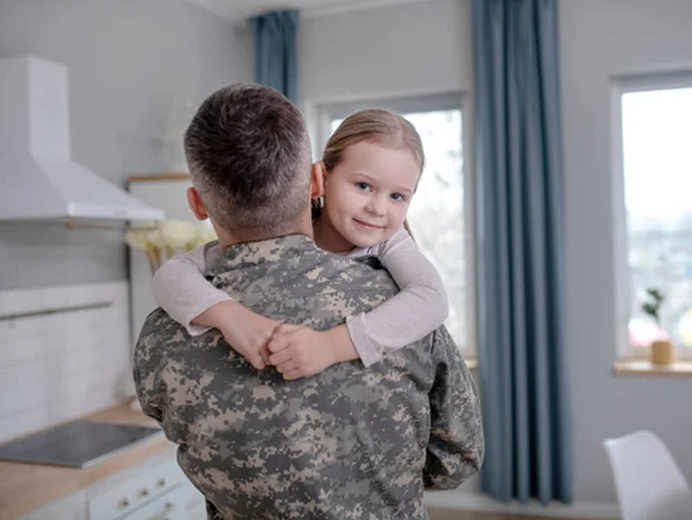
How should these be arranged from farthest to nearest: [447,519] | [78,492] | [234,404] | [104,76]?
[447,519]
[104,76]
[78,492]
[234,404]

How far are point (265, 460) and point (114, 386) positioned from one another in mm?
2433

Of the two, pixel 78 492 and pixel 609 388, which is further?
pixel 609 388

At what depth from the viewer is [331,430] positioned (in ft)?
2.96

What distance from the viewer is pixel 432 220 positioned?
158 inches

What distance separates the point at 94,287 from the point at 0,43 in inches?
41.2

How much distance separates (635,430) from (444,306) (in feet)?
9.60

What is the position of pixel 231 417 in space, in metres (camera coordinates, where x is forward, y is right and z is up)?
(0.91, -0.15, -0.21)

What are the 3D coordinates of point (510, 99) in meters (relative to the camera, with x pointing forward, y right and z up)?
(3.56, 0.88, 0.85)

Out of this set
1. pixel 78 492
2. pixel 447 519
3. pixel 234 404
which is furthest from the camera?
pixel 447 519

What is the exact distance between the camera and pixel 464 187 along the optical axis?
3.87 m

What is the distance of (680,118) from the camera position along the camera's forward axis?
141 inches

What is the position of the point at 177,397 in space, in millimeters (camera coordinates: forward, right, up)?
(939, -234, -190)

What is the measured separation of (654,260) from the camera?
3643mm

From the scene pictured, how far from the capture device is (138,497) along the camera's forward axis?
232 cm

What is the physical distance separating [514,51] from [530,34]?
0.11m

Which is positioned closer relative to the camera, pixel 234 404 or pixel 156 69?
pixel 234 404

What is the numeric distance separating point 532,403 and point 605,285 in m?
0.75

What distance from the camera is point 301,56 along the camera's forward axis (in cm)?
414

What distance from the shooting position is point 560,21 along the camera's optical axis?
3.56m

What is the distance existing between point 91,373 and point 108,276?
442mm

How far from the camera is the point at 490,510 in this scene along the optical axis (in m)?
3.70
